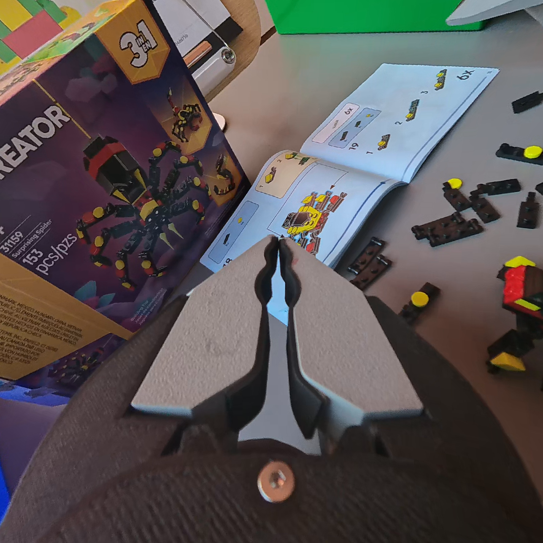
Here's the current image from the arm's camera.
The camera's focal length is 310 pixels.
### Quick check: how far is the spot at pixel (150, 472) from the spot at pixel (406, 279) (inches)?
6.3 inches.

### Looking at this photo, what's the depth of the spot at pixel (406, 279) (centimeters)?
17.5 centimeters.

